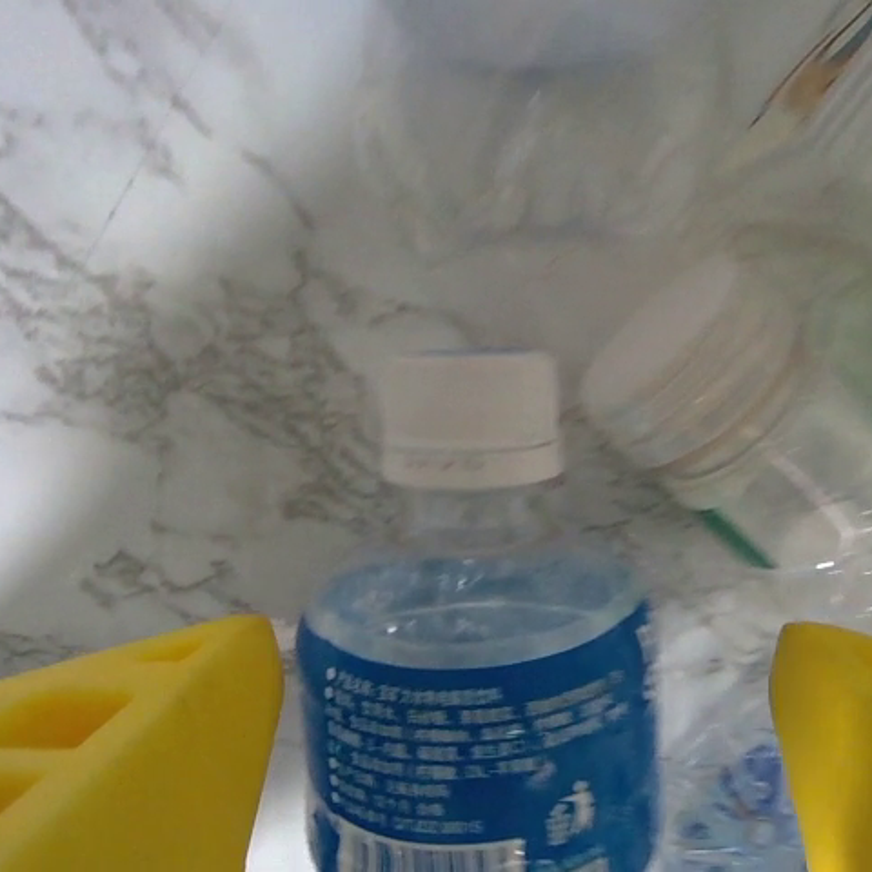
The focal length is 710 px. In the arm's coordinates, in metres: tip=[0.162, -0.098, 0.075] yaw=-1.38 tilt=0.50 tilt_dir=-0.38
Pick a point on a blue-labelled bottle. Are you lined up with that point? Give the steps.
Blue-labelled bottle: pixel (473, 709)
Spot straight below the gripper: (513, 636)
Error right in the image ≈ -0.007 m
Error up in the image ≈ -0.009 m
Image right, in the arm's axes = (cos(yaw), sin(yaw)) = (cos(-1.38), sin(-1.38)) = (0.190, -0.982)
Image up, in the arm's axes = (-sin(yaw), cos(yaw)) = (0.982, 0.190)
Move = error right × image right + error up × image up = -0.007 × (0.190, -0.982) + (-0.009) × (0.982, 0.190) = (-0.010, 0.005) m
New position = tip + move = (0.162, -0.098) + (-0.010, 0.005) = (0.152, -0.093) m
Length of the move = √((-0.010)² + 0.005²) = 0.011 m
Lined up (within 0.02 m)? 0.011 < 0.02, so yes
